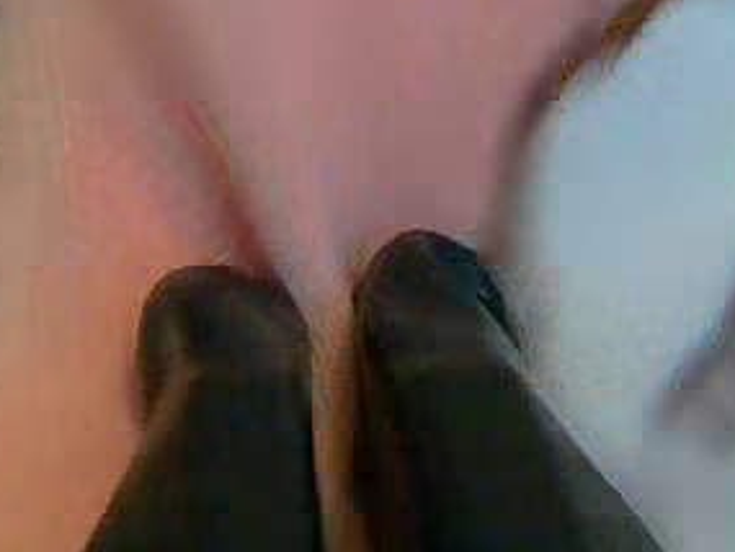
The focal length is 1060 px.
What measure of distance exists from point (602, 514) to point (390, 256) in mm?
38

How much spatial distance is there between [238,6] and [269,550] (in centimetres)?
6.2

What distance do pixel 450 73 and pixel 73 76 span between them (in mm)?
39

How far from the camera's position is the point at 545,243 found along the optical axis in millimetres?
108

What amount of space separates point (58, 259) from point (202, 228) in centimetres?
1.5

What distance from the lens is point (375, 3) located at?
11.1cm

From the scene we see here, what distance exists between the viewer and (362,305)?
0.10 m

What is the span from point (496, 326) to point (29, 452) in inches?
1.72

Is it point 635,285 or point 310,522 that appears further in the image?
point 635,285

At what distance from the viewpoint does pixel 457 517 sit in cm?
6.8

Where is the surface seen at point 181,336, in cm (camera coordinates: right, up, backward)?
(-1.6, -0.5, -9.0)

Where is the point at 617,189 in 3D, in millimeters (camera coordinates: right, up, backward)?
(25, 9, -110)

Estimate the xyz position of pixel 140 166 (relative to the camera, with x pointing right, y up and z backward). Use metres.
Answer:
(-0.023, 0.011, -0.104)

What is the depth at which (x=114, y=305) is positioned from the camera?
3.99 inches

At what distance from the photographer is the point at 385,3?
111 mm

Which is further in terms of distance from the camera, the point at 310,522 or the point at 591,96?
the point at 591,96

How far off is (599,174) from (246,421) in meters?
0.05

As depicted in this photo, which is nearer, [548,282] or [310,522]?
[310,522]

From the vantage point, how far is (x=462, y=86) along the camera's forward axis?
4.38 inches

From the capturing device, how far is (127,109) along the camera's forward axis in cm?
10.5

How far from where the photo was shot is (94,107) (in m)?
0.10
